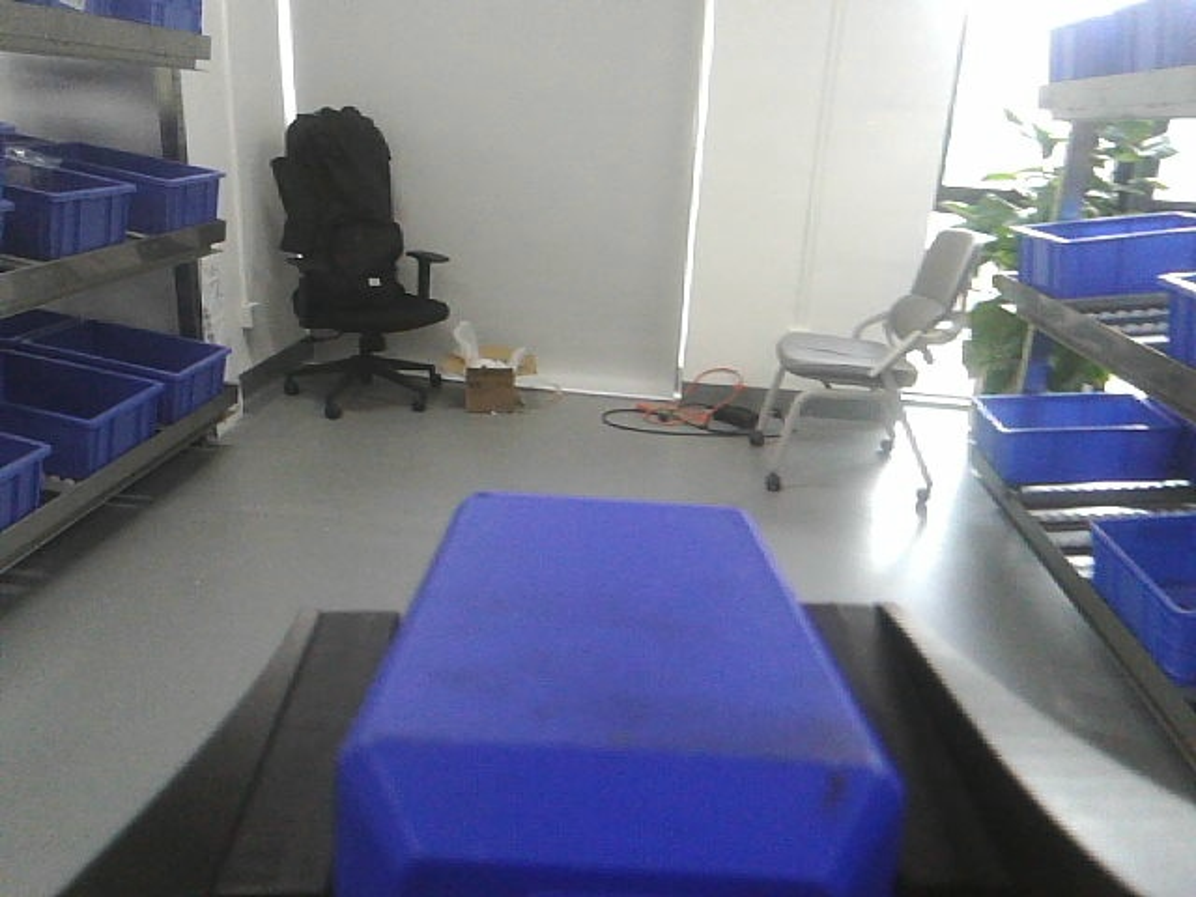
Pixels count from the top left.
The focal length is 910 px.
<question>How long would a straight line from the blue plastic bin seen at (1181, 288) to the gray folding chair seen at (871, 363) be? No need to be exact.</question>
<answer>123 centimeters</answer>
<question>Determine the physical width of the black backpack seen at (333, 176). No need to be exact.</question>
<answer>41 centimeters</answer>
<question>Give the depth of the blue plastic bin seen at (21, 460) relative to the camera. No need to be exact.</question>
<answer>195 centimeters</answer>
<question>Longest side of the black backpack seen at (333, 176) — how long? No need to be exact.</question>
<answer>70 centimeters</answer>
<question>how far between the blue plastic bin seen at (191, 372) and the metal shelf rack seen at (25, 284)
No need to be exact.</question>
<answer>73 centimeters</answer>
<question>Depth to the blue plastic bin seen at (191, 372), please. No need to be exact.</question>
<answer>264 centimeters</answer>
